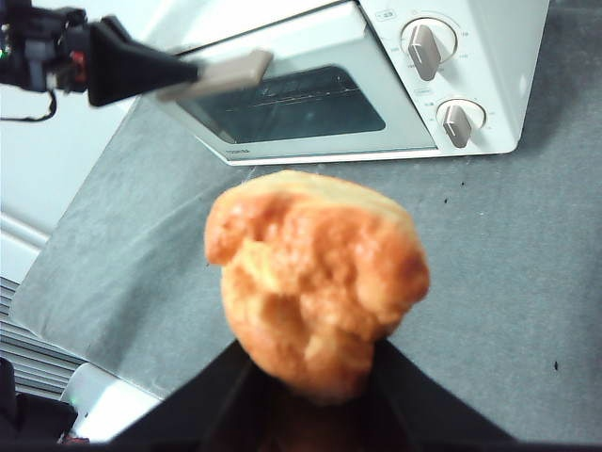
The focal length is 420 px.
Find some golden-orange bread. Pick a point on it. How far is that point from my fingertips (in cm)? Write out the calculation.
Where the fingertips would meet: pixel (311, 326), depth ~ 12.3 cm
Golden-orange bread: pixel (321, 254), depth ~ 8.2 cm
Forward = object depth - fingertip depth = 8.2 - 12.3 = -4.1 cm
Right of the fingertips ~ 0.1 cm
Down from the fingertips ~ -2.4 cm
Distance = sqrt(forward**2 + right**2 + down**2) = sqrt((-4.1)**2 + 0.1**2 + (-2.4)**2) = 4.8 cm
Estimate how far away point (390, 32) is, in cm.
28.1
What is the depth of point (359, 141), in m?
0.42
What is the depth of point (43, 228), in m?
1.48
